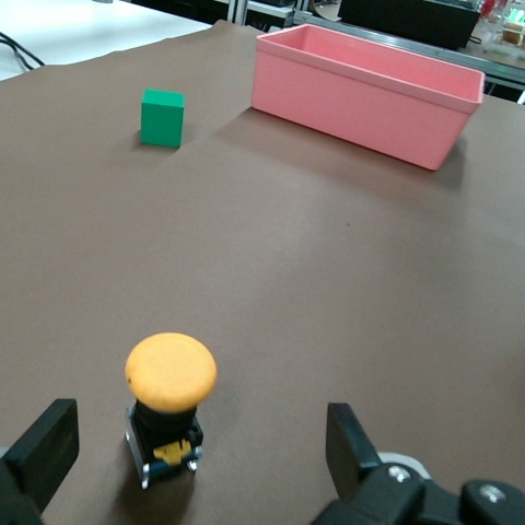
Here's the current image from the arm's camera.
> Tell me the horizontal and vertical moves to align the end effector with the green cube. Report lengths in cm. Roughly is fine.
The gripper is lined up with the green cube once it moves 7 cm left and 22 cm up.
> How far ahead of your fingertips is the green cube, counting only the way the gripper faces in cm? Roughly is fine.
Projected onto the approach axis, the distance from the fingertips to the green cube comes to 34 cm.
